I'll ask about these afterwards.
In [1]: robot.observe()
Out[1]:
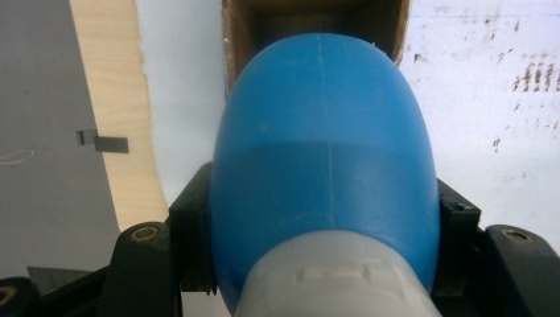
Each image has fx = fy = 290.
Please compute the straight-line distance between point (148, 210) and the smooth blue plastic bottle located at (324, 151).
402 mm
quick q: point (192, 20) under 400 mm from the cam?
yes
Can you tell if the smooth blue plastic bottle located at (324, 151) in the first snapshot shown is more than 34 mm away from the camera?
yes
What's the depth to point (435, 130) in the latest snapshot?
337 mm
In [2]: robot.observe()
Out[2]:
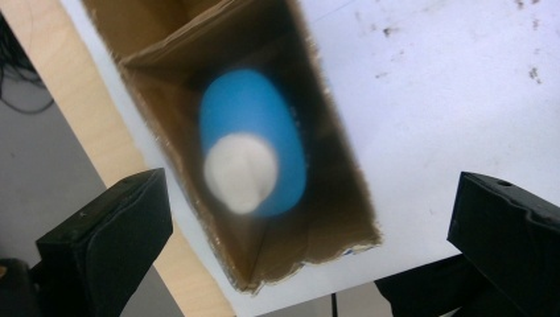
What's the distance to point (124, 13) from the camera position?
179 mm
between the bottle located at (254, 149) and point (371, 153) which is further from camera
point (371, 153)
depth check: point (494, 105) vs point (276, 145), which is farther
point (494, 105)
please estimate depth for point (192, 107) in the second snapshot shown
210 mm
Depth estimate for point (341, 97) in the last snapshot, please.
299 mm
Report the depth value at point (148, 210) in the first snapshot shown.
409 mm
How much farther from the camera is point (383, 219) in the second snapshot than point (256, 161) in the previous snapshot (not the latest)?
256 mm
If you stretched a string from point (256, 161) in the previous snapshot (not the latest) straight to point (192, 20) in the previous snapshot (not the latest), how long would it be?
301 mm
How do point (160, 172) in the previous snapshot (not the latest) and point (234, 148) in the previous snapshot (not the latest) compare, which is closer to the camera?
point (234, 148) in the previous snapshot (not the latest)
